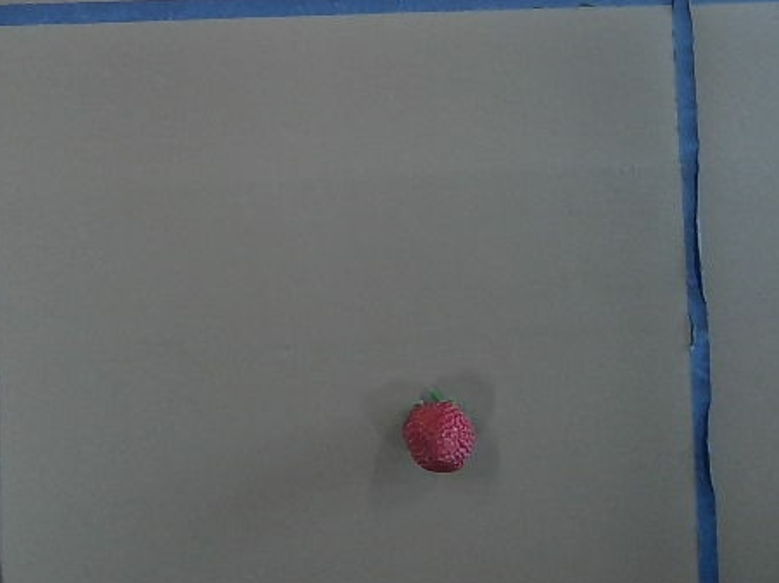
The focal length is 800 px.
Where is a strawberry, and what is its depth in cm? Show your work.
Pixel: (441, 437)
Opposite edges: (412, 409), (464, 461)
Apparent size = √((464 − 412)² + (461 − 409)²) = 74 px
Actual size ≈ 3.1 cm
Distance from the camera = focal length × actual size ÷ apparent size = 800 × 3.1 ÷ 74 = 33.5 cm
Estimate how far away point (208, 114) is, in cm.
36.7
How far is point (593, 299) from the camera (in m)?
0.376
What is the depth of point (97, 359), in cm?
36.3
